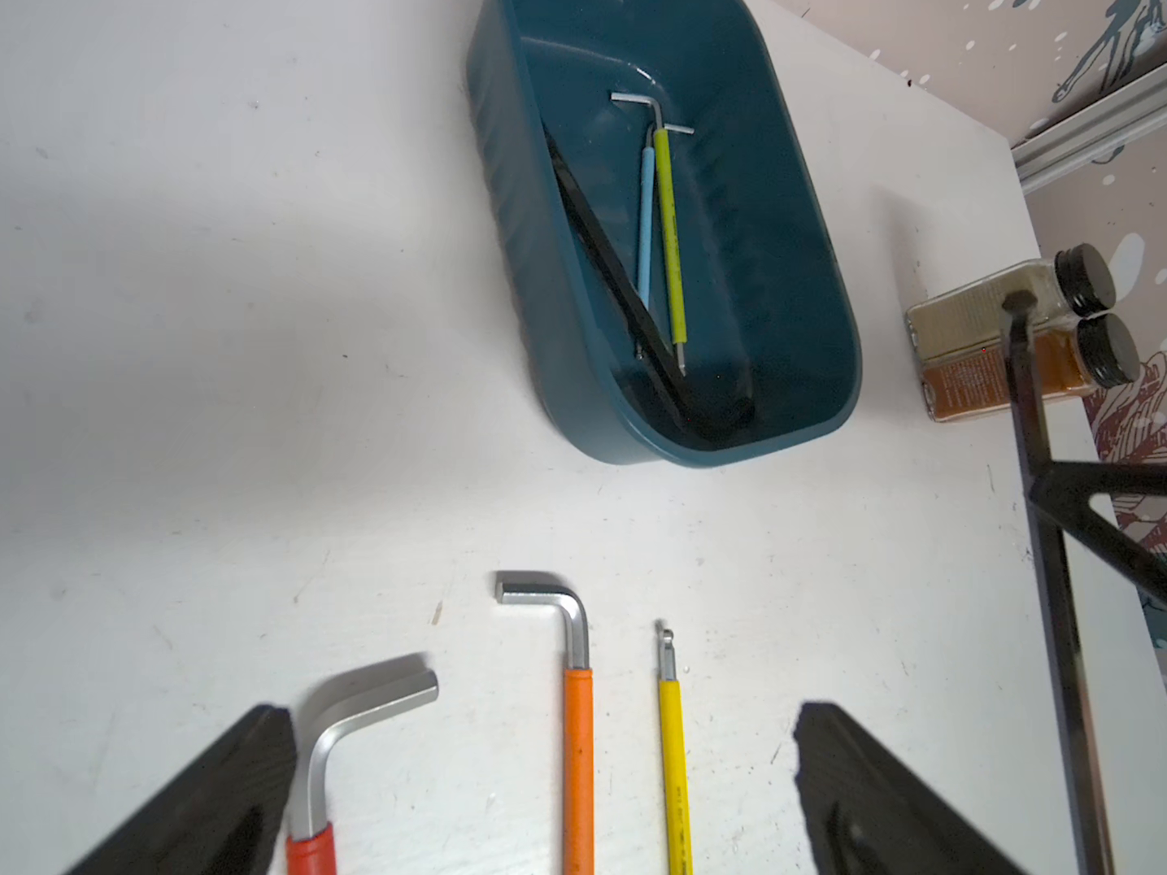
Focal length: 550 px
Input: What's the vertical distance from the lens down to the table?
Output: 219 mm
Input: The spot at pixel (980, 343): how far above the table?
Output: 44 mm
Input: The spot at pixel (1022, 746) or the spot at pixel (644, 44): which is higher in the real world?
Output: The spot at pixel (644, 44)
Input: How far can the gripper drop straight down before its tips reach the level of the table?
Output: 126 mm
